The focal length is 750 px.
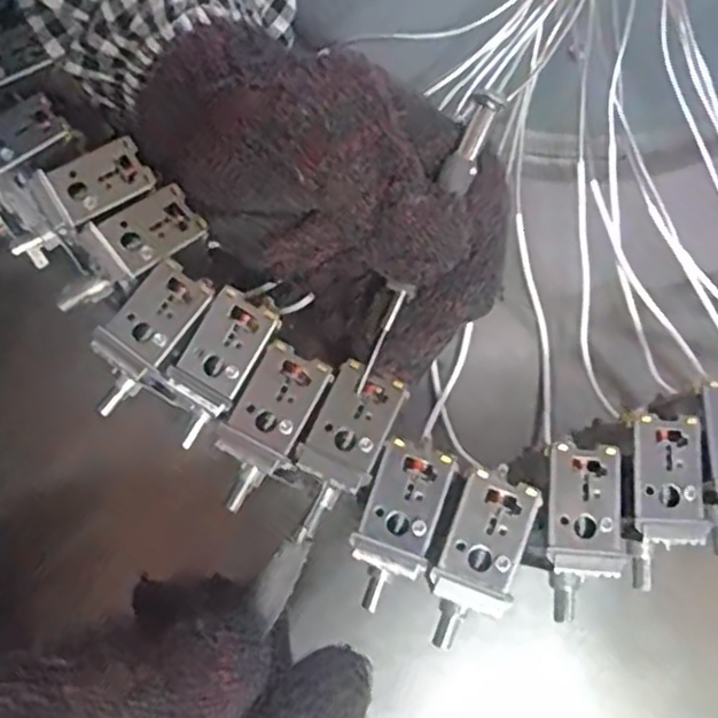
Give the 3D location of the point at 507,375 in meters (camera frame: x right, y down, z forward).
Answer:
(0.060, 0.007, 0.306)

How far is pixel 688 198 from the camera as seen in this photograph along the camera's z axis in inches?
12.35

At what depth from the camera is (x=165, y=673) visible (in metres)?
0.189

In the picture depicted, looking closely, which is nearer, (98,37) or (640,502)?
(640,502)

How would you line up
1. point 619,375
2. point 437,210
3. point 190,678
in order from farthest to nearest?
point 619,375 → point 437,210 → point 190,678

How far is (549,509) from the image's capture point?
0.224 m

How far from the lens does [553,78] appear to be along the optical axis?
331 mm

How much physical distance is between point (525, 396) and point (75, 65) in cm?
20.7

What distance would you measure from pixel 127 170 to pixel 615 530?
0.196 metres

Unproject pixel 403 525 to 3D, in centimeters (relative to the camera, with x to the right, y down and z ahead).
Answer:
(1.3, 5.0, 22.6)

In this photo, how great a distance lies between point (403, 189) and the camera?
209 mm

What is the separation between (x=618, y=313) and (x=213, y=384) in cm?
16.6

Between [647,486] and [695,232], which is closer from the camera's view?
[647,486]

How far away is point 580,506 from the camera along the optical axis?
22.7 centimetres

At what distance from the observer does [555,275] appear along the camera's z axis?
1.026ft

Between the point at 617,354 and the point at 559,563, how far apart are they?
4.42 inches

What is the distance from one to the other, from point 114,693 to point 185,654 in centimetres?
1.9

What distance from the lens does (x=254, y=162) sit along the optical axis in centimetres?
23.0

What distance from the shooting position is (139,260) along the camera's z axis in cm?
24.7

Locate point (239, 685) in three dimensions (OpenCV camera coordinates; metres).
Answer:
(-0.030, 0.082, 0.189)

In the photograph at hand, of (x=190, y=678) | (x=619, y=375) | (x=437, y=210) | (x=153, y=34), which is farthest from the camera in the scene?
(x=619, y=375)

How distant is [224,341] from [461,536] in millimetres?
95

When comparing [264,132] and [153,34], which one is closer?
[264,132]
